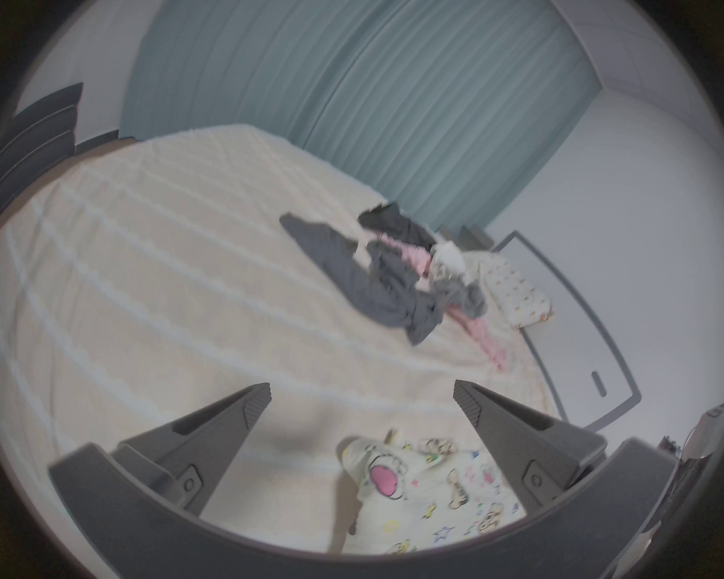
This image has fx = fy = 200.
<question>Find the distance between the point at (261,222) and the camera. Report lengths in centimetres. No need to be exact.</question>
<answer>~33 cm</answer>
<question>closer one? the point at (511,389) / the point at (425,389)</question>
<answer>The point at (425,389)</answer>
<question>Give me the depth of the point at (285,282). Report lengths in centimetres. No need to be exact.</question>
<answer>~28 cm</answer>
<question>How much distance separates the camera from the point at (317,317)? Report lengths in centimetres. No need to be exact.</question>
<answer>~27 cm</answer>
